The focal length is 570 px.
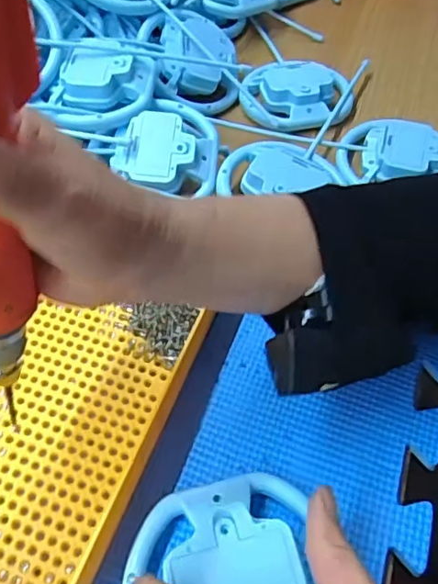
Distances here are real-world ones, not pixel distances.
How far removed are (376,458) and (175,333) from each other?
136mm

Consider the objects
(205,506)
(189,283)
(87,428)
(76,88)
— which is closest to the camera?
(189,283)

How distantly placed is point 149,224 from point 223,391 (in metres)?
0.156

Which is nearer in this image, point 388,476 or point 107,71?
point 388,476

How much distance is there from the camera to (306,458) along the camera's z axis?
329mm

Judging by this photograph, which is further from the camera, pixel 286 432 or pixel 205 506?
pixel 286 432

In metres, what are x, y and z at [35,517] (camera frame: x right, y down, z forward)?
(-0.092, 0.112, 0.304)

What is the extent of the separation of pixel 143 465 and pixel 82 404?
0.051 m

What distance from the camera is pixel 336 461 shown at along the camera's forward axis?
32.8 centimetres

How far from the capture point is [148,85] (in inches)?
17.66

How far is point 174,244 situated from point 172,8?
0.354 metres

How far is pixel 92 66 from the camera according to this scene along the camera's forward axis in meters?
0.439

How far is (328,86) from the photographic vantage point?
0.504m

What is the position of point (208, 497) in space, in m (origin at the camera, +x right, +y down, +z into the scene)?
(-0.005, 0.103, 0.302)

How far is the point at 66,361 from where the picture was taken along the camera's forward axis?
0.353m

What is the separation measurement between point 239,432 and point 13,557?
129mm

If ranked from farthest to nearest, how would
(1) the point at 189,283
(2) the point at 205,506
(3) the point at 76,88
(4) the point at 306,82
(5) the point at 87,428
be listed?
1. (4) the point at 306,82
2. (3) the point at 76,88
3. (5) the point at 87,428
4. (2) the point at 205,506
5. (1) the point at 189,283

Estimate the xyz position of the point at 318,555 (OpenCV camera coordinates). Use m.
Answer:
(0.042, 0.110, 0.251)

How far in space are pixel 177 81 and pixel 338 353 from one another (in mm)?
324

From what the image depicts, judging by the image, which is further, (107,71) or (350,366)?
(107,71)

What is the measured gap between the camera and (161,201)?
0.236 meters

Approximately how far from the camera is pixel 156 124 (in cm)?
42.7

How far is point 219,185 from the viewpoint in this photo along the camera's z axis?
0.436 metres
